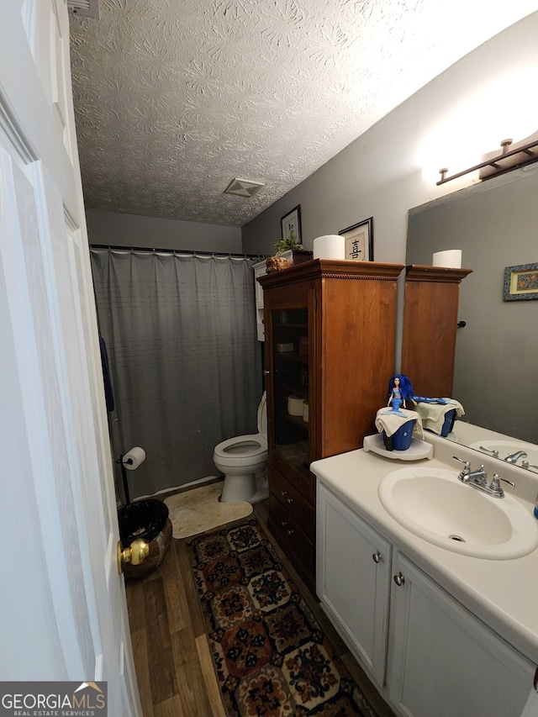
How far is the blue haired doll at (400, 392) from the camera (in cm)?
135.6
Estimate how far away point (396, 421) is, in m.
1.24
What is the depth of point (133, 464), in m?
1.87
